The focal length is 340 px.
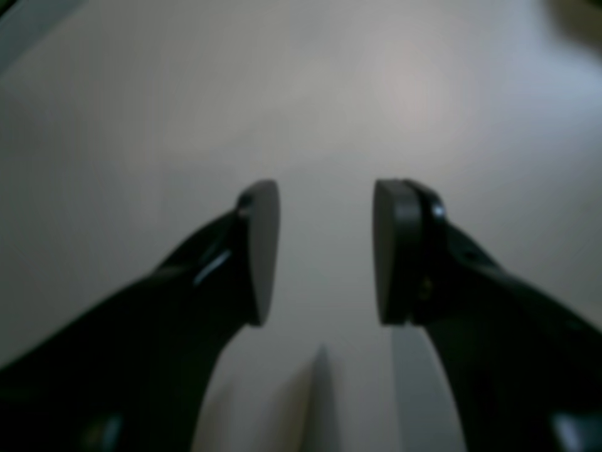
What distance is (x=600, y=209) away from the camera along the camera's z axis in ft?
0.410

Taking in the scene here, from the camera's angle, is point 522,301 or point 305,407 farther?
point 305,407

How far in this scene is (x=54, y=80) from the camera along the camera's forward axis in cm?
31.0

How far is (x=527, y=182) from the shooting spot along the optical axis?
139 millimetres

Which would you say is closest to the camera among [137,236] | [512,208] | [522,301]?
[522,301]

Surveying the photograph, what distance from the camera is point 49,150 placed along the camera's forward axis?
285 mm

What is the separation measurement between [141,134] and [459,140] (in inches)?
8.20

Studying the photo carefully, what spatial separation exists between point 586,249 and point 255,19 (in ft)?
0.770

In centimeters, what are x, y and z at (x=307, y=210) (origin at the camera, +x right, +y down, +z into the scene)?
(0.4, -0.8, 18.0)

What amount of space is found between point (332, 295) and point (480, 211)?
0.078 meters

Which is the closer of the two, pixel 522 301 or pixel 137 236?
pixel 522 301

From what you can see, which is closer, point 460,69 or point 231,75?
point 460,69

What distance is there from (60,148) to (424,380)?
30.1cm

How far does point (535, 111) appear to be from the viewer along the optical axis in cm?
14.6

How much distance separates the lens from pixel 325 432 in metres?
0.148

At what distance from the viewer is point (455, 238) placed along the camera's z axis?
0.079 meters

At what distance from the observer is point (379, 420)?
0.140 meters

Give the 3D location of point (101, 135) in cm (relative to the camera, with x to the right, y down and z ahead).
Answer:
(-14.4, -6.6, 26.5)

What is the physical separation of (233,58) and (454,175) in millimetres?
166

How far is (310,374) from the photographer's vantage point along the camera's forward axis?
0.516ft

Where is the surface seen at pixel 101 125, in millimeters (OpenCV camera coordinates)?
(-146, -74, 269)

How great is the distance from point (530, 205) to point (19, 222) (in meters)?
0.335

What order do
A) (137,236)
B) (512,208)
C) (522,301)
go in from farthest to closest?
(137,236), (512,208), (522,301)
